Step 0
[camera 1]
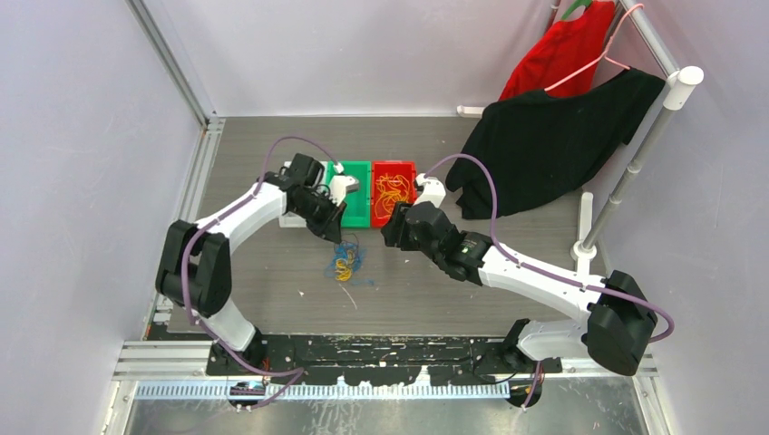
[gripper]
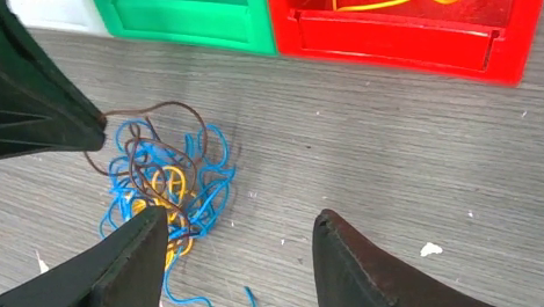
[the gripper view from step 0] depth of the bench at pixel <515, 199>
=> 252 mm
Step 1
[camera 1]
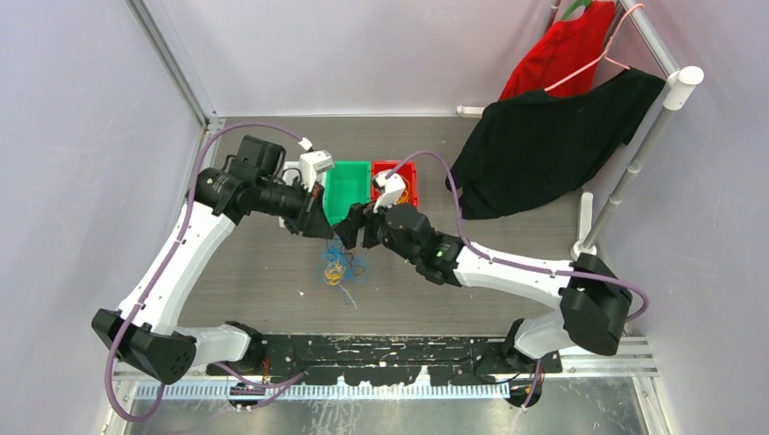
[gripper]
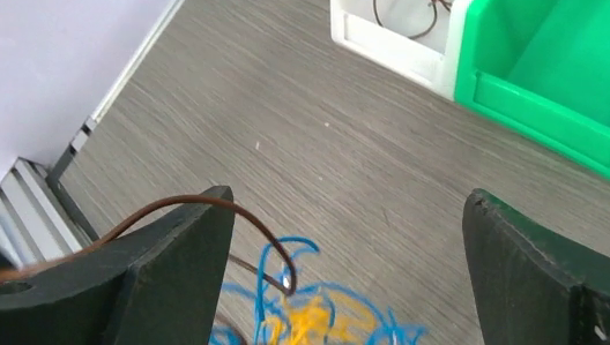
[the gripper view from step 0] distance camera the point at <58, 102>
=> 236 mm
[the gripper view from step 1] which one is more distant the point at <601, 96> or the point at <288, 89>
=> The point at <288, 89>
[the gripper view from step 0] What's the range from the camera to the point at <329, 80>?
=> 294 mm
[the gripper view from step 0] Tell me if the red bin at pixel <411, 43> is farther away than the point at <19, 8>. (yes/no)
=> No
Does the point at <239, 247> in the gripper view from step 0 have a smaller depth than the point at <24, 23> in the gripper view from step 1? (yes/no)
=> Yes
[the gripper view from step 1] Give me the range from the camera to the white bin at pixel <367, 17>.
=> 386 mm
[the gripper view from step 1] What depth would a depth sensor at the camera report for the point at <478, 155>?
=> 331 mm
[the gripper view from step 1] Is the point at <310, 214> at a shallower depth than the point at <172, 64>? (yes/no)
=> Yes
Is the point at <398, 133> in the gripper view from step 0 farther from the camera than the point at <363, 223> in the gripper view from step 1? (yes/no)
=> No
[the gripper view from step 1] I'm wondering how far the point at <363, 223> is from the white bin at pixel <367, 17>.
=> 161 mm
